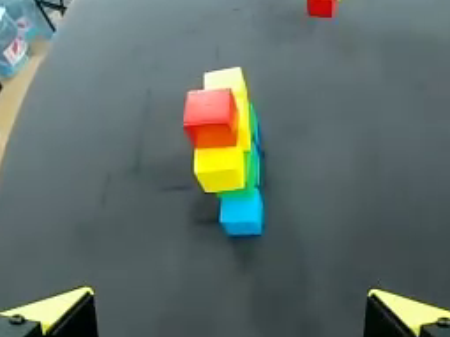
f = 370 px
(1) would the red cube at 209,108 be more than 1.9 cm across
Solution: Yep.
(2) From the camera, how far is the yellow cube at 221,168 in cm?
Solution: 25.0 cm.
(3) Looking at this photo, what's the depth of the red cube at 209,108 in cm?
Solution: 24.1 cm.
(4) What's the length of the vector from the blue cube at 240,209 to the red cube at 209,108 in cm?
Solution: 9.2 cm.
